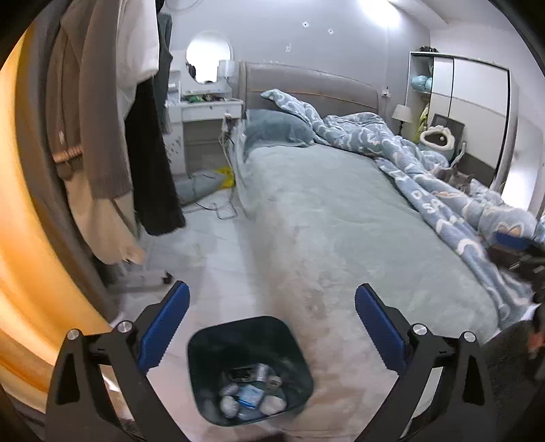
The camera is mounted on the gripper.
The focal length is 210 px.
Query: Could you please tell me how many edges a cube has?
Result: Twelve edges
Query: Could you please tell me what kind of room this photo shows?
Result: It shows a bedroom.
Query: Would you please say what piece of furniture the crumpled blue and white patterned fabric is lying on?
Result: On the bed
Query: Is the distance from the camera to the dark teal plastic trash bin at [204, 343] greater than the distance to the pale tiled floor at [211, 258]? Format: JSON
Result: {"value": false}
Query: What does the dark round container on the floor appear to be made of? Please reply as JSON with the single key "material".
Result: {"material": "plastic"}
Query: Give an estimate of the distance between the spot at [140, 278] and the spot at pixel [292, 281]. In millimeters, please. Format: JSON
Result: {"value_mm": 713}
